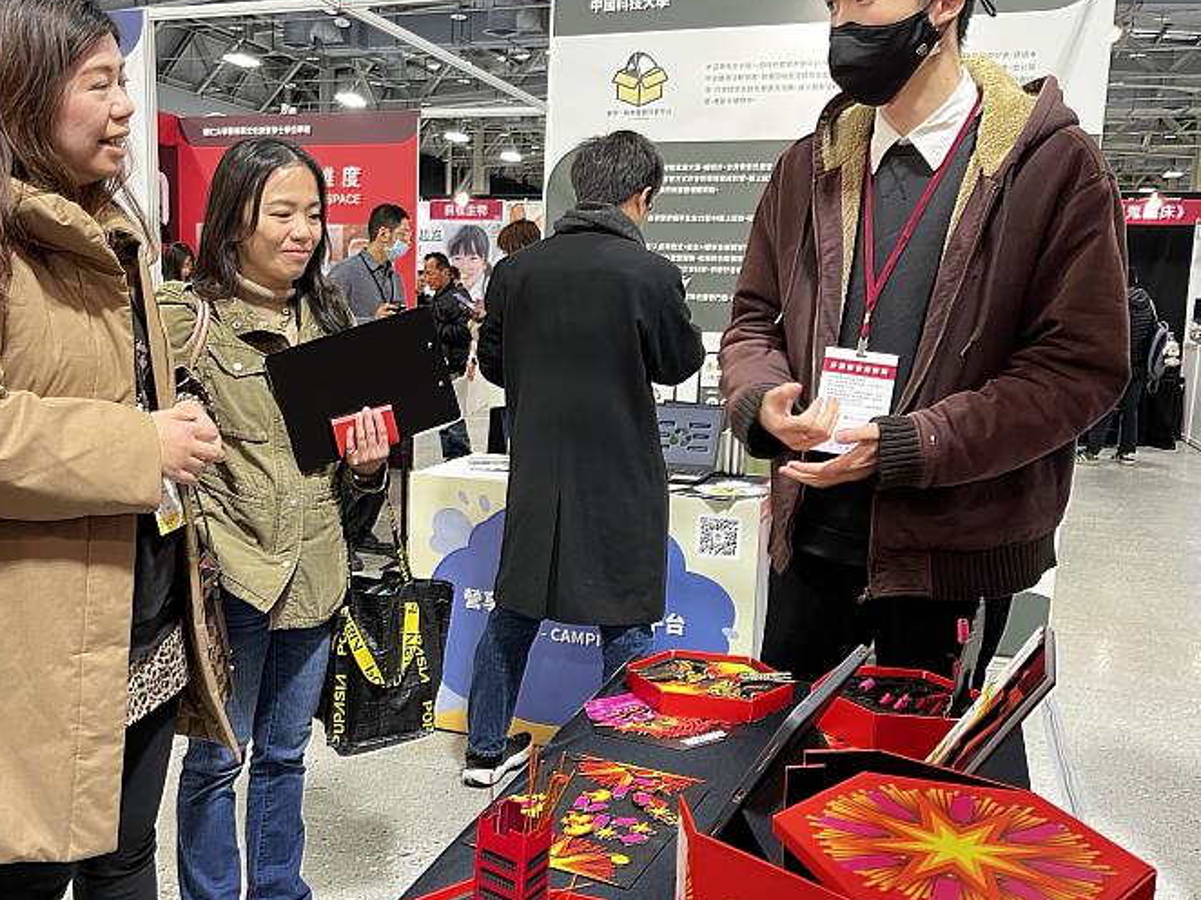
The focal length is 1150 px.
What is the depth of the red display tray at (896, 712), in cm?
123.3
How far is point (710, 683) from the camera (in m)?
1.468
